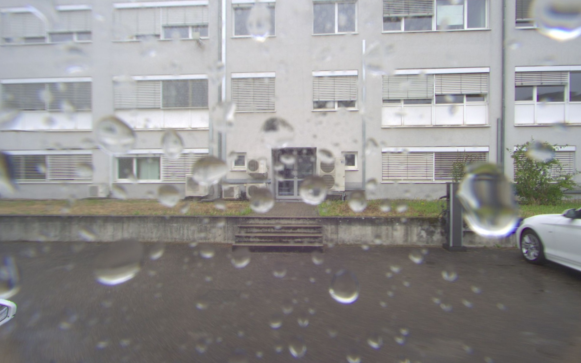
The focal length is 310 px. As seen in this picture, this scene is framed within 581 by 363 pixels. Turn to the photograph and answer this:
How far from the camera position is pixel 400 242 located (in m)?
7.26

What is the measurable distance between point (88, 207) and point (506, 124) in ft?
51.2

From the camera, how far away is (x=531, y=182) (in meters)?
10.2

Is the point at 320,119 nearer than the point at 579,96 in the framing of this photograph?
Yes

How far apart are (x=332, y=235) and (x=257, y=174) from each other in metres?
6.36

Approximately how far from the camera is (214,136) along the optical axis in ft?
43.1

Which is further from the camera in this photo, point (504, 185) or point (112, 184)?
point (112, 184)

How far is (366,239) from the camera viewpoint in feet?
24.0

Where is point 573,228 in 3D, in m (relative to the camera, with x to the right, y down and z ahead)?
(4.46, 0.71, 4.88)

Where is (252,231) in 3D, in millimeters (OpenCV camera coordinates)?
(-897, 1120, 7206)

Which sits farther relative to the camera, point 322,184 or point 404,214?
point 322,184

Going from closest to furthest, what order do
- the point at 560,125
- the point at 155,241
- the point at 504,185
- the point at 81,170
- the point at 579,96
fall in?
the point at 155,241, the point at 504,185, the point at 560,125, the point at 81,170, the point at 579,96

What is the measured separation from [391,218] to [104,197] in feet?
38.5

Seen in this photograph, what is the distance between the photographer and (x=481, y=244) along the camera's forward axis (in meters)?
7.15

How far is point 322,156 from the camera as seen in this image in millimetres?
12847

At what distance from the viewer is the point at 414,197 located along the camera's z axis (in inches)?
496

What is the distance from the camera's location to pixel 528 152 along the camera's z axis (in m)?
10.6

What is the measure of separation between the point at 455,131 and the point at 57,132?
17064 mm

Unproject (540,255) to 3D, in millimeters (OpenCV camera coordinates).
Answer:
(4528, 1285, 5578)

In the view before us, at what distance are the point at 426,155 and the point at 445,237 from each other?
622 cm

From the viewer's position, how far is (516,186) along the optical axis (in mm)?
10725

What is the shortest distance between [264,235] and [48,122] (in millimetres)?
12945

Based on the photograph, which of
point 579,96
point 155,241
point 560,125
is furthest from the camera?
point 579,96
